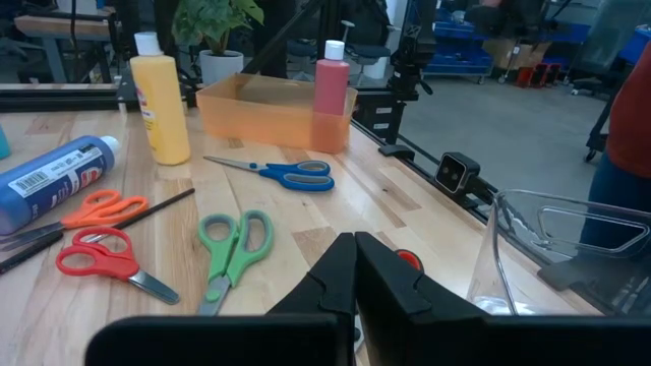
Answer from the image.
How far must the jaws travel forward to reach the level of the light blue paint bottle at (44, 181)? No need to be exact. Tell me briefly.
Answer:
About 21 centimetres along the axis.
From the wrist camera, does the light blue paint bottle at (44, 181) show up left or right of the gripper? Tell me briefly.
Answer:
Looks like left.
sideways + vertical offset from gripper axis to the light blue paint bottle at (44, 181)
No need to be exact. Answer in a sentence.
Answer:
You'd move 29 centimetres to the left and 5 centimetres down.
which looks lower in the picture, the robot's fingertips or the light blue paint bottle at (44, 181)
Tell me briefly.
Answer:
The robot's fingertips are lower in the picture.
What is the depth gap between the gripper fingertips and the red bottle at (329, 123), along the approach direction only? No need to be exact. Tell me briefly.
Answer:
Around 42 centimetres to go.
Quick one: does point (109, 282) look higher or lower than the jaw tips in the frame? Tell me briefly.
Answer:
Point (109, 282) is lower in the frame.
